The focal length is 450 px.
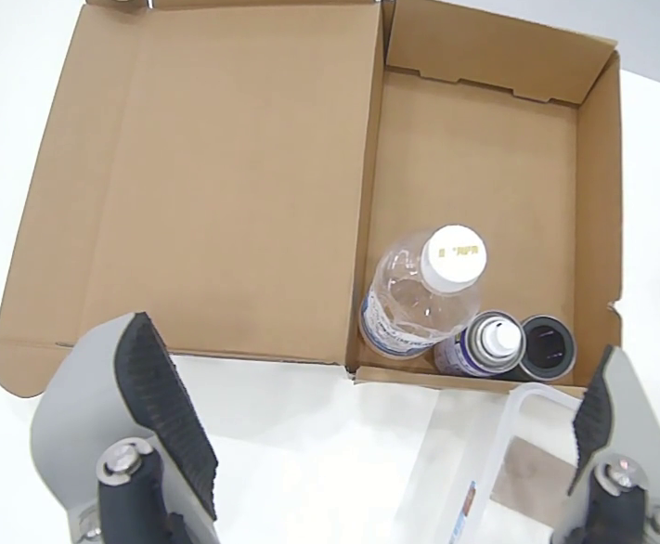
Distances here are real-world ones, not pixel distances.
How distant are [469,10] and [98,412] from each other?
416mm

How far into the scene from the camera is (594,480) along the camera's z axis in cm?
7.5

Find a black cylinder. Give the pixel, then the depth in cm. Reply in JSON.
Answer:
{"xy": [549, 348], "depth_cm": 31.5}

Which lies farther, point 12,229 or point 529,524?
point 12,229

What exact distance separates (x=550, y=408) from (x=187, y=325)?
1.028 ft

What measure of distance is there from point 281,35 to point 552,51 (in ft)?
0.773

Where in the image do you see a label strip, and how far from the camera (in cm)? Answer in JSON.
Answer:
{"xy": [463, 515], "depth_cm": 33.3}

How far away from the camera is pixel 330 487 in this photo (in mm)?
351

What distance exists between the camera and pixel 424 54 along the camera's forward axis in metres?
0.424

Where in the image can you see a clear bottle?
(419, 293)

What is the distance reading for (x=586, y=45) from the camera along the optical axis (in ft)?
1.262

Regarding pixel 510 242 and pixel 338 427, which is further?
pixel 510 242

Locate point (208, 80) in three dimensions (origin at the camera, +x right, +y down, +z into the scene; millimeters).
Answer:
(-101, -160, 413)

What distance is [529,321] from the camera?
317 millimetres

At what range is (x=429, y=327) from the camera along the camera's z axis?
251mm

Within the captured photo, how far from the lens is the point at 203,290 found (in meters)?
0.347

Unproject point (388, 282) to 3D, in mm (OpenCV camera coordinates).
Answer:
(34, 6, 261)

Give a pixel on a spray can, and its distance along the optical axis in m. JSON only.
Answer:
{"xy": [485, 344], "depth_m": 0.279}

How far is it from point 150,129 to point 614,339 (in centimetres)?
42.0

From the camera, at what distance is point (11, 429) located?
366mm

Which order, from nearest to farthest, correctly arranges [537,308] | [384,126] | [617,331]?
[617,331], [537,308], [384,126]
